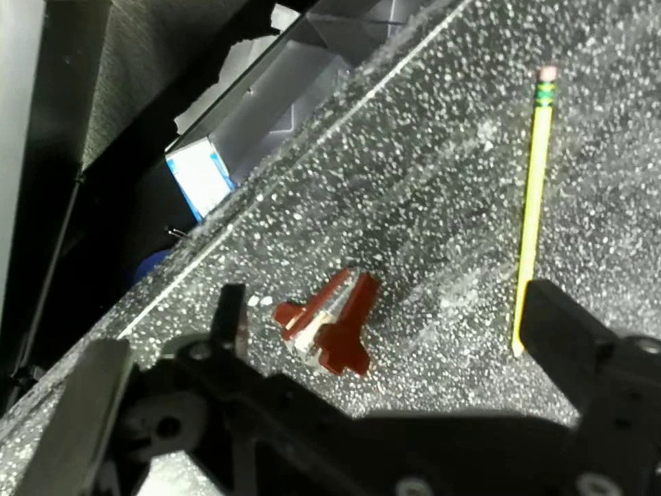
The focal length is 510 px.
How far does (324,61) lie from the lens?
535 millimetres

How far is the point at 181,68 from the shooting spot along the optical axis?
0.994 meters

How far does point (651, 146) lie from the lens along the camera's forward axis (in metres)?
0.345

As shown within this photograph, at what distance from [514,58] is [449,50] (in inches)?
1.63

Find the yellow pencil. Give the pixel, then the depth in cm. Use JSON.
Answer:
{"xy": [534, 200], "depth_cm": 32.2}

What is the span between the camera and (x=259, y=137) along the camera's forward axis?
0.549m

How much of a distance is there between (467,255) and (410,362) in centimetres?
8.1

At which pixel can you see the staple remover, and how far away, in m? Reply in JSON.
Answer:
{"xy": [349, 332], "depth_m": 0.258}

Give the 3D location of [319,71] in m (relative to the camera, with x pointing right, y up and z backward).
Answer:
(-0.012, 0.185, -0.531)

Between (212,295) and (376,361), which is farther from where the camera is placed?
(376,361)

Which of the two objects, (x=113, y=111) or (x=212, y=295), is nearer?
(x=212, y=295)

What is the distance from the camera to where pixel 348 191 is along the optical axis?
26.9 cm

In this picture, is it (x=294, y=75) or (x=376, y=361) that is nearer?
(x=376, y=361)

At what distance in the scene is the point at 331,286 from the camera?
286mm

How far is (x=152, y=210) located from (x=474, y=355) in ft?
1.493

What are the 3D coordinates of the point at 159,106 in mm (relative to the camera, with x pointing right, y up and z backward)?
(-309, 255, -893)

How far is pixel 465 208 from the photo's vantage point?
30.8 centimetres

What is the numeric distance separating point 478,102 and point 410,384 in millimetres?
189

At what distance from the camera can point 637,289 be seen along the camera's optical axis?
40.3 centimetres
